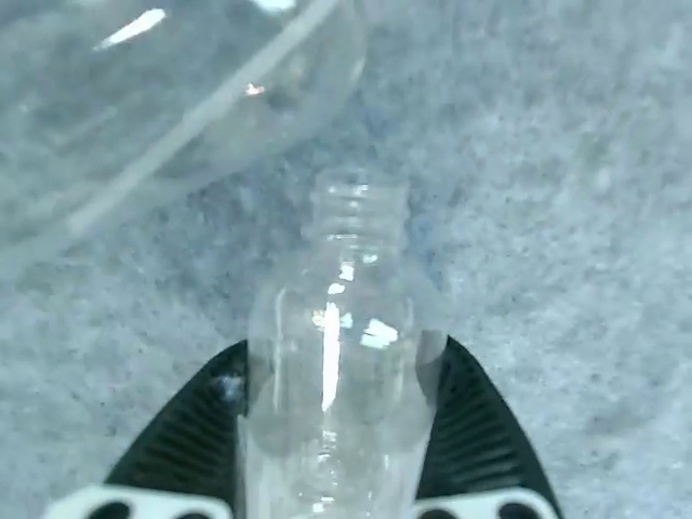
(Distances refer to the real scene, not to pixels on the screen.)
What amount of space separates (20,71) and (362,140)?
74 mm

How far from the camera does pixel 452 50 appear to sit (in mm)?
98

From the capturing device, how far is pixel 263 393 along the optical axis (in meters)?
0.113

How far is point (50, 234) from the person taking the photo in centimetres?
11.8

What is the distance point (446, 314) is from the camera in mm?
122

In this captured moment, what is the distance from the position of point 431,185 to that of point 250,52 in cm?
4.7

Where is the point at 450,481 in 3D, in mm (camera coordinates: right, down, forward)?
(15, 37, 81)

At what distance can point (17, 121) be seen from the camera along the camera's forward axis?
0.107m

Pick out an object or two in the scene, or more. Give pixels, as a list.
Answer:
- uncapped bottle (334, 367)

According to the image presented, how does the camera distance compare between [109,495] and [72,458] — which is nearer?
[109,495]

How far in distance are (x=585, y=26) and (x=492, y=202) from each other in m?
0.039

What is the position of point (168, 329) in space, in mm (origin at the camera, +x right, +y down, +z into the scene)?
(-49, 18, 127)

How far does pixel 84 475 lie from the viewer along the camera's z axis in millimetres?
150

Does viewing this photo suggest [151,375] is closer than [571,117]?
No

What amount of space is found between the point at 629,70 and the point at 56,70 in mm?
118

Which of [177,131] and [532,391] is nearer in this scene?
[177,131]

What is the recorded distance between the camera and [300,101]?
4.05 inches

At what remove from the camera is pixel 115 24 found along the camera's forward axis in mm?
98
